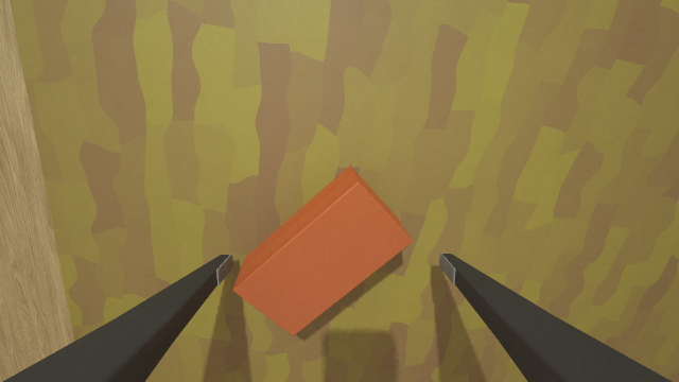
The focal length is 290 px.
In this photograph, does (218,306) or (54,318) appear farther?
(54,318)

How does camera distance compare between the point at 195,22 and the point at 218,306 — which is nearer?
the point at 195,22

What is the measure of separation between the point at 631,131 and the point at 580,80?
0.045 meters

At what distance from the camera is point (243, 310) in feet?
0.554

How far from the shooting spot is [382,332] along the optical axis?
0.184 m

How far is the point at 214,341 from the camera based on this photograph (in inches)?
6.87

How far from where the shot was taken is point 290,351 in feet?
0.599

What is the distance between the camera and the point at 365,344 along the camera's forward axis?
0.186m

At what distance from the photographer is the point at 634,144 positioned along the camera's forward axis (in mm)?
157

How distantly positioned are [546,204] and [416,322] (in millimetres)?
104

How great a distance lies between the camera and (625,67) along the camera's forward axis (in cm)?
14.2

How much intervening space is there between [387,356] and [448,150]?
0.457 ft

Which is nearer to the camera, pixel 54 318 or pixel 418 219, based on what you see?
pixel 418 219

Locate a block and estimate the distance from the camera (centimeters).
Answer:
(320,253), 12.8 centimeters

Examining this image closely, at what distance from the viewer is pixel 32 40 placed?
4.60 inches

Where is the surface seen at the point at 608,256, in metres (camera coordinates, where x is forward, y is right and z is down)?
(0.180, 0.168, 0.041)

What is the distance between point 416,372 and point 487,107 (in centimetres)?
17.7

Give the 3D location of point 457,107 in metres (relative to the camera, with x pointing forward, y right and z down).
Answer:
(0.141, 0.058, -0.041)
